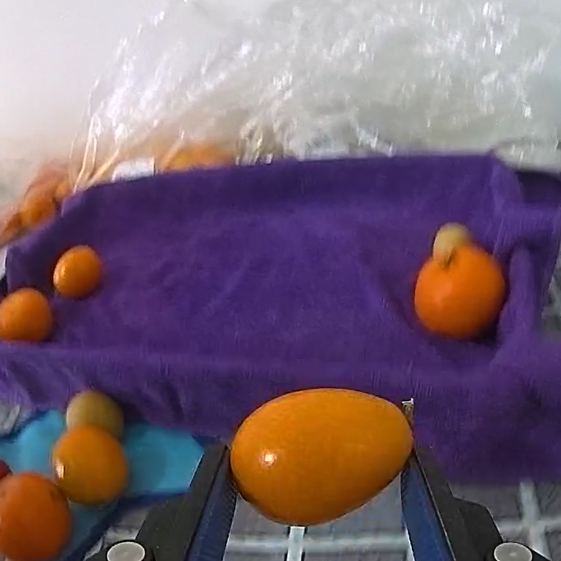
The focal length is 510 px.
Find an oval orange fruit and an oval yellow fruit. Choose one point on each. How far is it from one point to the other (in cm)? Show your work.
Oval orange fruit: pixel (24, 317), depth ≈ 27.4 cm
Oval yellow fruit: pixel (311, 454), depth ≈ 10.2 cm
Offset in the image plane ≈ 18.3 cm
Depth offset = 27.4 - 10.2 = 17.2 cm
Total distance = √(offset in the image plane² + depth offset²) = √(18.3² + 17.2²) = 25.1 cm
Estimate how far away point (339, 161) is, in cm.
33.9
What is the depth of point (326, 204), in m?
0.35
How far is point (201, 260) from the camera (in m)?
0.33
